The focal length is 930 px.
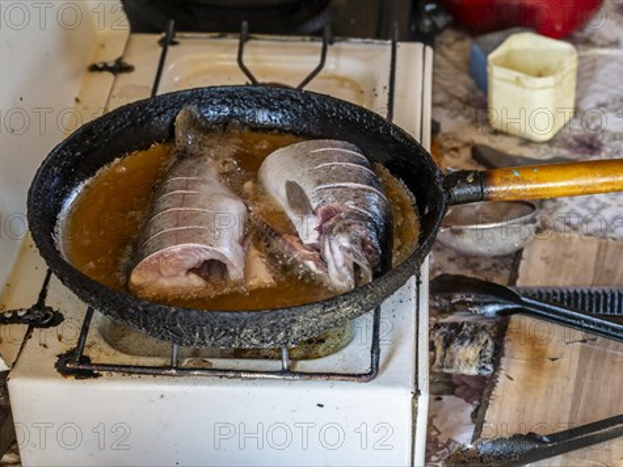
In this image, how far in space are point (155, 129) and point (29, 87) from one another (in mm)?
211

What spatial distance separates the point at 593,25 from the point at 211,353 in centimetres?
122

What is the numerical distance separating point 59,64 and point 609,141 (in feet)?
3.15

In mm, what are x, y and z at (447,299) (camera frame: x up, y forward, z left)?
(-94, 1313, -194)

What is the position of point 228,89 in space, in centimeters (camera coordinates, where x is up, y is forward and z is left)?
(20, 131, 12)

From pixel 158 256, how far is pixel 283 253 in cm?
16

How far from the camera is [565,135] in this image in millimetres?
1674

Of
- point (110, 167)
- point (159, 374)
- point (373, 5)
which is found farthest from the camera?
point (373, 5)

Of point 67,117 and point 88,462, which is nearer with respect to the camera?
point 88,462

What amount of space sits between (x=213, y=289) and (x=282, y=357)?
12 cm

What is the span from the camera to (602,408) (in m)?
1.24

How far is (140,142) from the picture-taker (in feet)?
4.33

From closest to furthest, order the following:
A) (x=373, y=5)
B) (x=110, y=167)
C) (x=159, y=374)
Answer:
(x=159, y=374), (x=110, y=167), (x=373, y=5)

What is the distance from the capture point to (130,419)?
1.14 metres

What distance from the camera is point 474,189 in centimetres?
113

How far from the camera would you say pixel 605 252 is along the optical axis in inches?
56.8

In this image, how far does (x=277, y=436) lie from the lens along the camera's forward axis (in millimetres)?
1137

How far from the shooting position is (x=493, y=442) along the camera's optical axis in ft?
3.94

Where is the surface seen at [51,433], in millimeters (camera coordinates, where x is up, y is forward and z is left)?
(-247, 1157, 320)

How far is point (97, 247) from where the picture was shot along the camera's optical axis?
46.3 inches

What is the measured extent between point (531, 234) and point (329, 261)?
0.45 m

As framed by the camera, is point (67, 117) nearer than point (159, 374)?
No

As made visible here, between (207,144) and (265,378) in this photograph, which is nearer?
(265,378)
